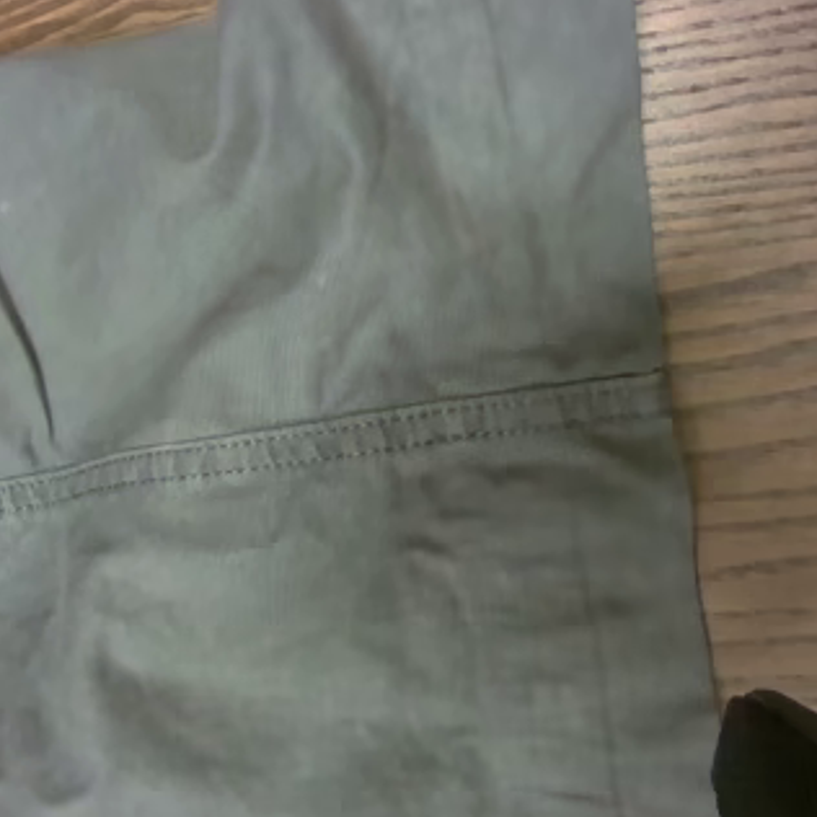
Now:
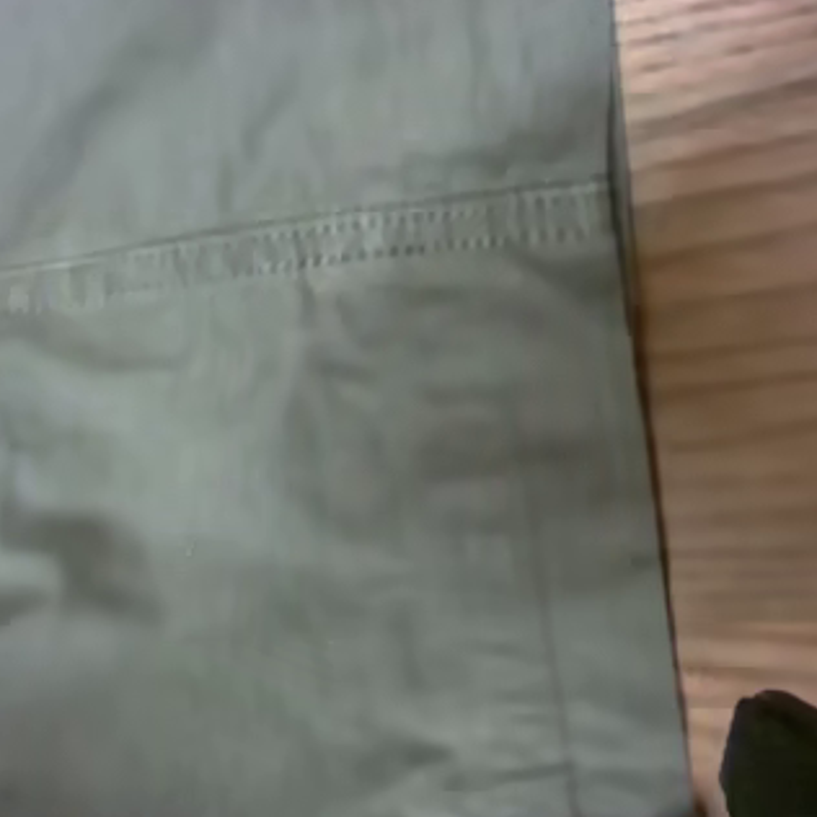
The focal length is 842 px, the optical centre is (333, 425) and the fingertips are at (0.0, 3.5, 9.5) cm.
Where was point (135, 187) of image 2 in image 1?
[239, 383]
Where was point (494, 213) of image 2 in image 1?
[564, 401]
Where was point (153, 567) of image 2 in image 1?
[240, 728]
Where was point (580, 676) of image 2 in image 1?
out of view
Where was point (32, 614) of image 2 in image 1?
[126, 773]
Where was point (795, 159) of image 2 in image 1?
[730, 344]
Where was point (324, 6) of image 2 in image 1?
[410, 231]
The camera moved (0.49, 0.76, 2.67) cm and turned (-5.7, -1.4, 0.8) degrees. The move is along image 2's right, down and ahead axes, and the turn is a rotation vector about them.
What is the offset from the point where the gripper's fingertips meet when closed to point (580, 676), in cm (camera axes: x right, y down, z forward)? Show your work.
Same point in image 1: out of view, so can't triangulate
Depth by eye ≈ 21.2 cm
Right of the camera = (x − centre x) × depth / focal length = (580 − 333) × 21.2 / 842 = 6.2 cm
Down from the camera = (y − centre y) × depth / focal length = (676 − 425) × 21.2 / 842 = 6.3 cm
Offset = (right, down, depth) − fingertips = (6.2, 6.3, 21.2) − (0.0, 3.5, 9.5) = (6.2, 2.8, 11.7) cm
Between the fingers? no
